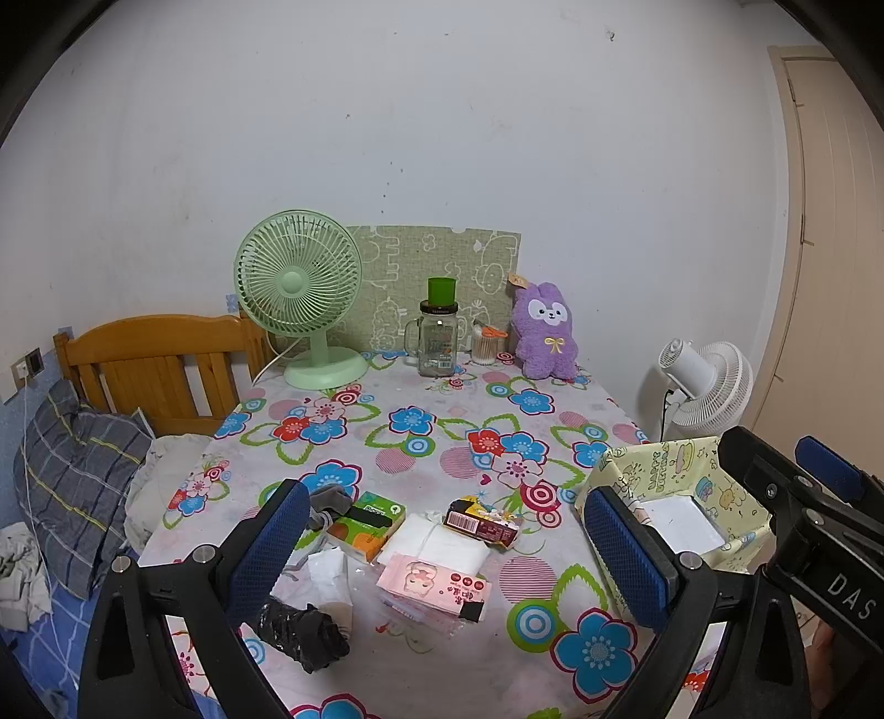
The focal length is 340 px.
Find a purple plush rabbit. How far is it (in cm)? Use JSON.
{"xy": [545, 332], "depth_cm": 66.5}
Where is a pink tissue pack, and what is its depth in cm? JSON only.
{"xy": [434, 589], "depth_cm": 24.8}
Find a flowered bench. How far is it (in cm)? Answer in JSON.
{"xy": [442, 443], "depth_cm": 47.9}
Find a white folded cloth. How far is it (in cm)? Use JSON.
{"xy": [437, 545], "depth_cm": 29.5}
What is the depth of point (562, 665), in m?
0.201
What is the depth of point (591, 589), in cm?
26.9
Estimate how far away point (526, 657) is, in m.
0.212
